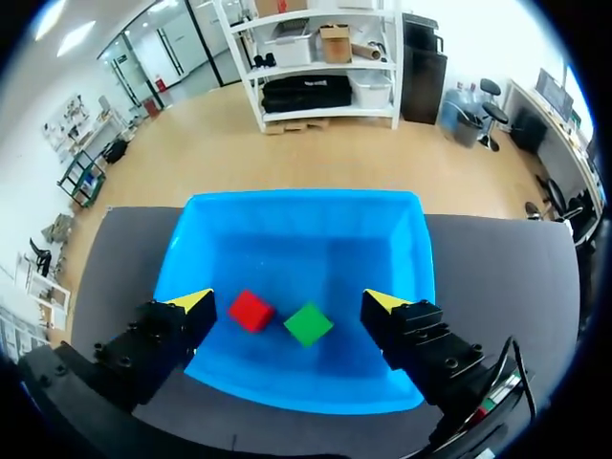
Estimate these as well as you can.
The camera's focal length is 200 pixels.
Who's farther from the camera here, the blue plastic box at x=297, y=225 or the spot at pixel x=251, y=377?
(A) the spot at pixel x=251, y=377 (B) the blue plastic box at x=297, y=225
B
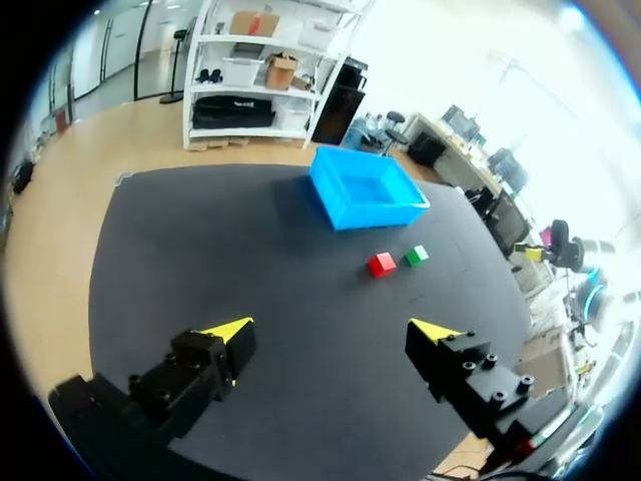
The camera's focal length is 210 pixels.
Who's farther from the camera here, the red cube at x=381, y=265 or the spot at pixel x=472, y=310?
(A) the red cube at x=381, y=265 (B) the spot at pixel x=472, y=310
B
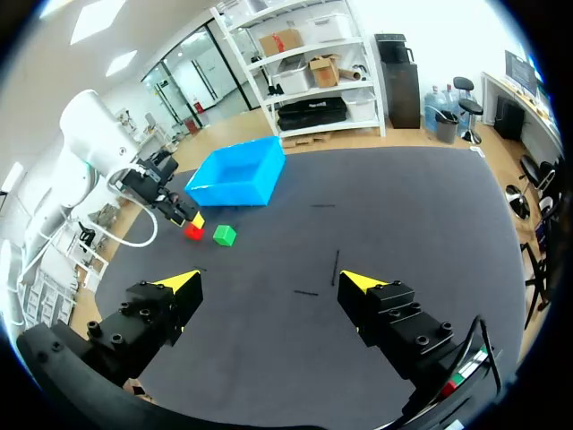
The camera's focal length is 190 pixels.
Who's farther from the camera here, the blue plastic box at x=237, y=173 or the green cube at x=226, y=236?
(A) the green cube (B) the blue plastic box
B
